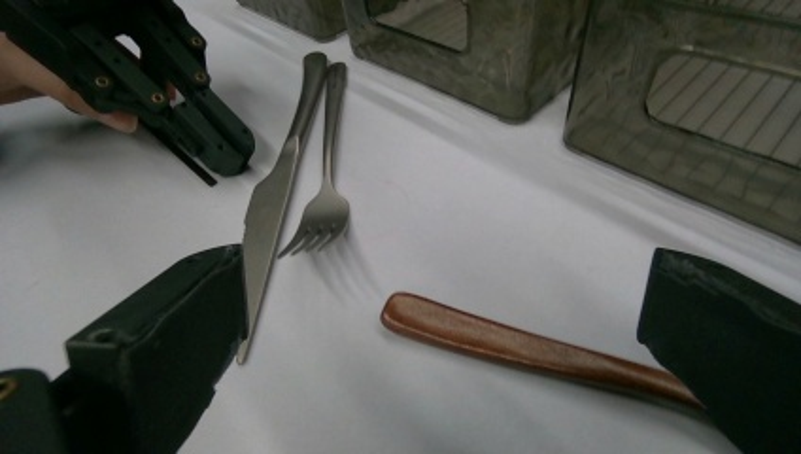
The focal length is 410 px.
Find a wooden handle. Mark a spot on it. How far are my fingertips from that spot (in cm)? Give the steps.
Where the fingertips would meet: at (432, 251), depth ≈ 11.2 cm
Wooden handle: at (529, 349), depth ≈ 13.8 cm
Ahead = object depth - fingertip depth = 13.8 - 11.2 = 2.6 cm
Right of the fingertips ≈ 3.5 cm
Down from the fingertips ≈ 3.5 cm
Straight-line distance = √(ahead² + right² + down²) = √(2.6² + 3.5² + 3.5²) = 5.6 cm
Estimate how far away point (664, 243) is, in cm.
16.4
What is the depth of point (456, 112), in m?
0.238
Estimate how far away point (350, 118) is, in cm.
24.9
